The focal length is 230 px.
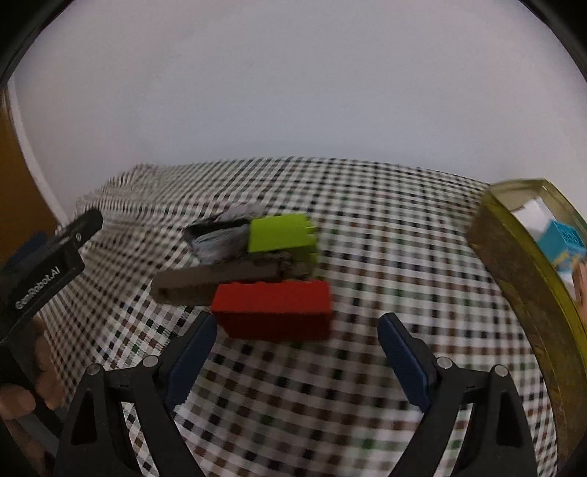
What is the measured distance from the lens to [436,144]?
0.220m

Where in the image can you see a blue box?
(561, 240)

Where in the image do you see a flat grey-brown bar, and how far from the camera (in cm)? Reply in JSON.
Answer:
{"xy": [217, 282], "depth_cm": 12.6}

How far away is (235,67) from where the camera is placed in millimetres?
211

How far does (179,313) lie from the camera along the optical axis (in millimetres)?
142

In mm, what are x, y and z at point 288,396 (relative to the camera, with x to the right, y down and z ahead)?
(-4, 76, 102)

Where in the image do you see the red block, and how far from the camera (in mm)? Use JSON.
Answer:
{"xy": [273, 312], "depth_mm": 104}

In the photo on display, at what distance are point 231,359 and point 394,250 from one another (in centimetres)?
13.6

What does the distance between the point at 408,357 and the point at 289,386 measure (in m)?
0.065

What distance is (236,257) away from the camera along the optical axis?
14.4cm

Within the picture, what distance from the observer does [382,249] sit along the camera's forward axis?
0.532 feet

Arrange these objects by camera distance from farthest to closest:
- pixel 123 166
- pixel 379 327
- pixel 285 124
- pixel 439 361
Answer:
1. pixel 123 166
2. pixel 285 124
3. pixel 379 327
4. pixel 439 361

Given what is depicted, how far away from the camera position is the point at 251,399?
0.102 m

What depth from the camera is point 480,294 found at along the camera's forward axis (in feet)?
0.401

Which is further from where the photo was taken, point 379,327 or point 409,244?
point 409,244

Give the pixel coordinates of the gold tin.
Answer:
[514, 264]

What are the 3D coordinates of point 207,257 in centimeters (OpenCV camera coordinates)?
(-5.9, 0.4, 14.4)

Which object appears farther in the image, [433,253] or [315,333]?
[433,253]

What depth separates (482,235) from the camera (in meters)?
0.135

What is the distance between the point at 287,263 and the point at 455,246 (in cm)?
13.9

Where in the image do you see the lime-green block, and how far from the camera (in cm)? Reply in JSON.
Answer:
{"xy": [280, 233], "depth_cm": 14.0}

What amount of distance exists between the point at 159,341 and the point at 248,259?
0.286 feet
